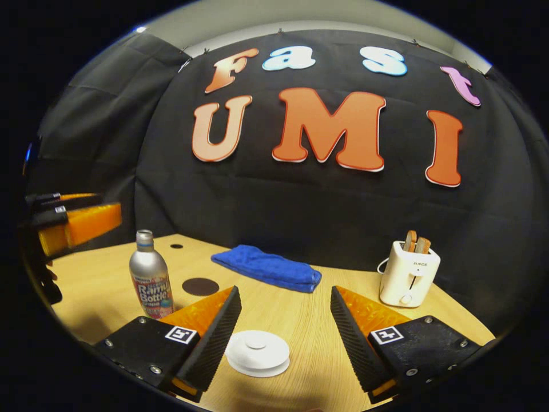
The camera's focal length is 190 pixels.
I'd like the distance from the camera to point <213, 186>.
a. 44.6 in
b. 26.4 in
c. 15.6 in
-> b.
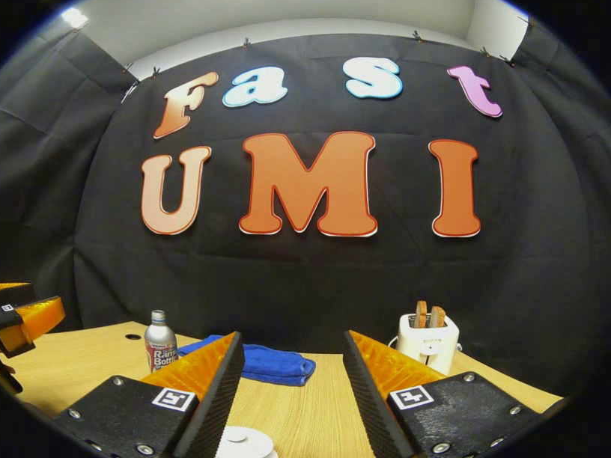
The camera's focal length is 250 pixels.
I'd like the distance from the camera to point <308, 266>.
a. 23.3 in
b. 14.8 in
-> a.
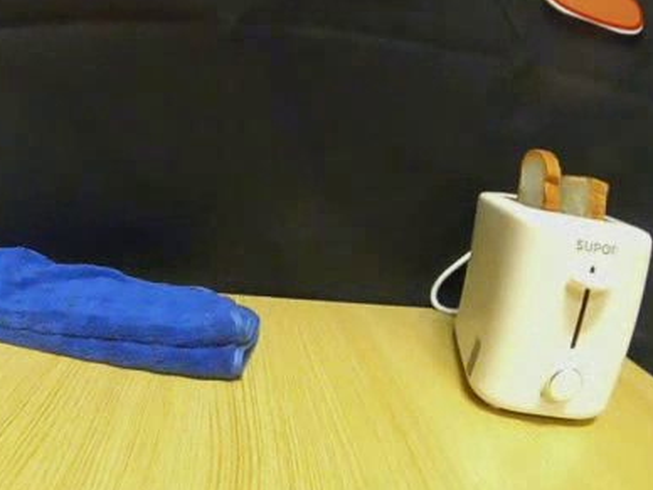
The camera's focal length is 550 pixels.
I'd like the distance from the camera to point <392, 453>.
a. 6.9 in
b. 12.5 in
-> b.
